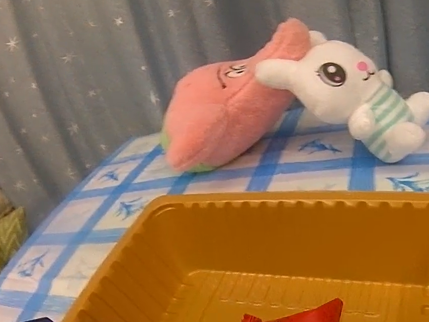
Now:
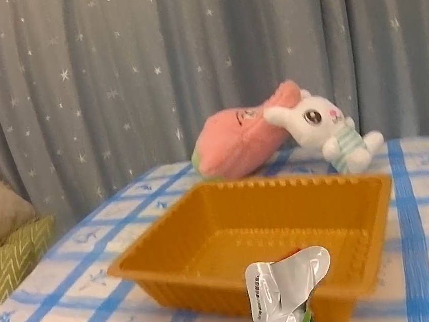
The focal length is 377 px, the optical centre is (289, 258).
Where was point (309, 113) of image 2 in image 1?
[326, 68]
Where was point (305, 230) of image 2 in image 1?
[331, 281]
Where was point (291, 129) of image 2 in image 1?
[300, 93]
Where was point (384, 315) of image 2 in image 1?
out of view
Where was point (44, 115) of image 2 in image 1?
[0, 92]
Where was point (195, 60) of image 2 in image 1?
[165, 2]
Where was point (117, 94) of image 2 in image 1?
[74, 57]
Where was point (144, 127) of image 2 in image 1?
[111, 92]
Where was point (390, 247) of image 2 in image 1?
out of view
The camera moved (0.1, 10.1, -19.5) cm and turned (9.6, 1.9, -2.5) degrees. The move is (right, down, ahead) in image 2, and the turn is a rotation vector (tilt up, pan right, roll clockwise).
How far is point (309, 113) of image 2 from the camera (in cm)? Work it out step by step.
Same point in image 1: (326, 68)
Lens distortion: too large to triangulate
Depth by eye ≈ 56.8 cm
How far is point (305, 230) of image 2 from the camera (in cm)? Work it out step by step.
Same point in image 1: (331, 281)
Lens distortion: small
Corrected for the turn = (331, 281) rotated by (-9.6, -1.9, 2.5) degrees = (317, 347)
Disparity in y = 347 - 230 = 117 px
Pixels from centre = 347 - 258 = 89 px
Depth = (focal length * move down - pixels from centre * move ahead) / disparity = (377 * 10.1 - 89 * (-19.5)) / 117 = (3807.7 - (-1735.5)) / 117 = 5543.2 / 117 = 47.4 cm
